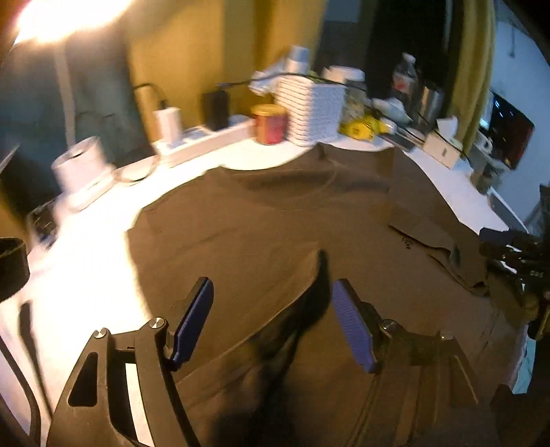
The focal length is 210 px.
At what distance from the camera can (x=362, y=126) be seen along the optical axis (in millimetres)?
355

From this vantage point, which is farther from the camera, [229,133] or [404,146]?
[404,146]

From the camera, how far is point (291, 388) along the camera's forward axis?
12.4 centimetres

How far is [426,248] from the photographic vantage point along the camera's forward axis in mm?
215

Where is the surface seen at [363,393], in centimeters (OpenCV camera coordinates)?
(7.3, 13.4, 11.9)

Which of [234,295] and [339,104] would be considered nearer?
[234,295]

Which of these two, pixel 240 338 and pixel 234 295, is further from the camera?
pixel 234 295

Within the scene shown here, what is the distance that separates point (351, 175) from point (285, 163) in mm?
99

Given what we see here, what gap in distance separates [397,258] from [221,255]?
0.621 ft

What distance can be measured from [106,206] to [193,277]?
7.54 inches

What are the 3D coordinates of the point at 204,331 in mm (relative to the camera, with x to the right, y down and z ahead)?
(-56, 84, 148)

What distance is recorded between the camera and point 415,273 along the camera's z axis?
0.635 feet

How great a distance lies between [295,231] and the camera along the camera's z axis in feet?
0.726

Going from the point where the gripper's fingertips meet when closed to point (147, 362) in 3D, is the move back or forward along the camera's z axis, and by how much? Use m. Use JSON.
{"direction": "back", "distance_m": 0.083}

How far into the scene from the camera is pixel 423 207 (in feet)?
0.840

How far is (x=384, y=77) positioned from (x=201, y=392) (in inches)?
32.90

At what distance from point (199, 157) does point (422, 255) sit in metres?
0.351

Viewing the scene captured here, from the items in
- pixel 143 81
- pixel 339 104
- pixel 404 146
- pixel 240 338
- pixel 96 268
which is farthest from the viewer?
pixel 404 146

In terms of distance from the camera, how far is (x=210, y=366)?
126 millimetres

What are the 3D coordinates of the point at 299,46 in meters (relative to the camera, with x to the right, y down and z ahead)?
(0.042, -0.292, 0.246)

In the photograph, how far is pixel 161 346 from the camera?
5.8 centimetres

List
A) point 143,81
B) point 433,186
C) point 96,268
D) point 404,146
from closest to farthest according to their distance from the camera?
point 96,268 → point 143,81 → point 433,186 → point 404,146

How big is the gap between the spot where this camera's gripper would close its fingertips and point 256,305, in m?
0.050

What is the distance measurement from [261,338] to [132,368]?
0.118 meters

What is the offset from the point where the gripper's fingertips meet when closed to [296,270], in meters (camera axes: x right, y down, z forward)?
(0.022, 0.005, 0.062)

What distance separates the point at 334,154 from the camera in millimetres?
308

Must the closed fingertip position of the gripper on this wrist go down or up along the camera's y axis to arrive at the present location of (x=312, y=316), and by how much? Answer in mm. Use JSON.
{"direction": "down", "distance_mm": 41}
